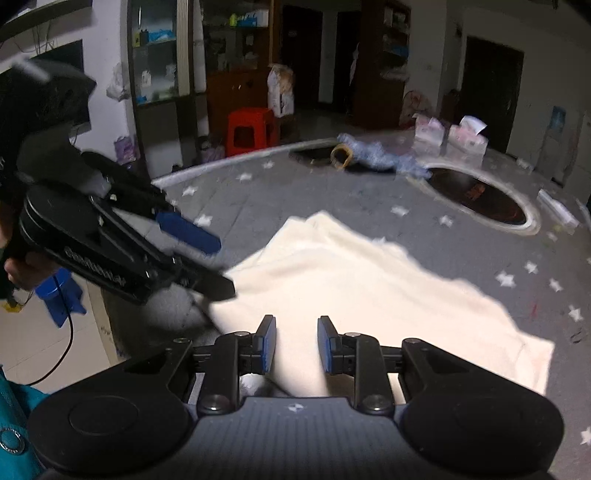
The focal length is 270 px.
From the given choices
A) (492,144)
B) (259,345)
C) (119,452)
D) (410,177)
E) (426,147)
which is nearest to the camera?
(119,452)

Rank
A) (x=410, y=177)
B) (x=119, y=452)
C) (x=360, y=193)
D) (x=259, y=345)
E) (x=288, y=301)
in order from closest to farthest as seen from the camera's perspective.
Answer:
1. (x=119, y=452)
2. (x=259, y=345)
3. (x=288, y=301)
4. (x=360, y=193)
5. (x=410, y=177)

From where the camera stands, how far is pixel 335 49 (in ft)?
12.606

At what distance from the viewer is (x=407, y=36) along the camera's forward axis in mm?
2924

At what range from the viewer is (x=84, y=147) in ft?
4.464

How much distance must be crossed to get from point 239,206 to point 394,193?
0.228 metres

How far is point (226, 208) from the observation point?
334 mm

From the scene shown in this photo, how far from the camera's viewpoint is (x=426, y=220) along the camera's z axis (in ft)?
1.093

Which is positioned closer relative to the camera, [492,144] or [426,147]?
[426,147]

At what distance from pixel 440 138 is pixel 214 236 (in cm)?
75.6

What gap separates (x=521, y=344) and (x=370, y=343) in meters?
0.172

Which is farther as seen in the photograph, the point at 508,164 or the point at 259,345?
the point at 508,164

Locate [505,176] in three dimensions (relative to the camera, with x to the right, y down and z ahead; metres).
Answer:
(0.569, -0.213, 0.561)

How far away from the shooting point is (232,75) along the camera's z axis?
1823 millimetres

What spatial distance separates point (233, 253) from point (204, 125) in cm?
193.1

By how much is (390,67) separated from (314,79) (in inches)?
63.12

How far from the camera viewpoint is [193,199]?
35.5 cm

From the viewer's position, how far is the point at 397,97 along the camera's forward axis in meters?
3.490

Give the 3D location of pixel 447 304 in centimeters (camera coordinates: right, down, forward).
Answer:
(12.1, 3.9, 19.3)

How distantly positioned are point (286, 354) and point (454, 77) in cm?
506.4

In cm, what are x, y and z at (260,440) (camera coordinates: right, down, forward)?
(-0.7, 3.5, 4.3)

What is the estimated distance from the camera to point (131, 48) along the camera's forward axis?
1.015m

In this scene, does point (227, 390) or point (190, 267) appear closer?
point (227, 390)
